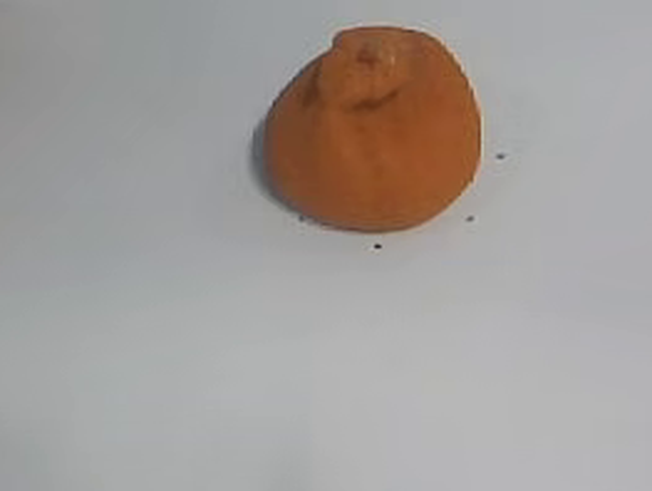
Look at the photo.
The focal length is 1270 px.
| distance camera to the point at 328,23 | 567 mm. |
| farther target (the point at 625,484, the point at 95,157) | The point at 95,157. |
| direct distance the point at 33,368–the point at 328,23 | 209 mm. |
